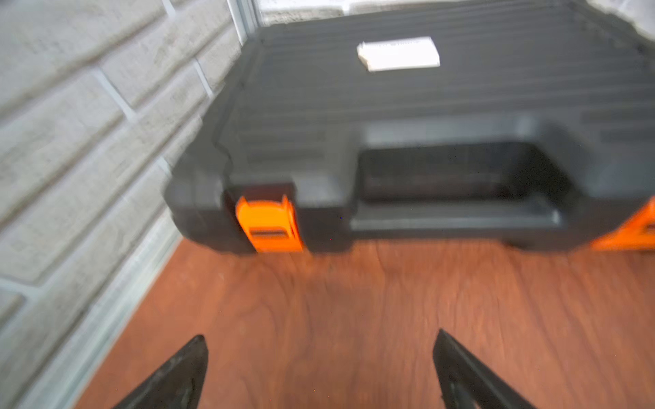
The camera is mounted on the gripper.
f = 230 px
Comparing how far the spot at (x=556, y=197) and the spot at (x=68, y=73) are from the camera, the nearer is the spot at (x=556, y=197).
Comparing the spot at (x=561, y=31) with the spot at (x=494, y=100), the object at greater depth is the spot at (x=561, y=31).
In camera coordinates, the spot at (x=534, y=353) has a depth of 14 centimetres.
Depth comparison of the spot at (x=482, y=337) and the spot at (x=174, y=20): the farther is the spot at (x=174, y=20).
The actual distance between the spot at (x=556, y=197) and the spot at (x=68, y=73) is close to 34 centimetres.
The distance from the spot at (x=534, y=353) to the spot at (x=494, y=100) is 15 centimetres.
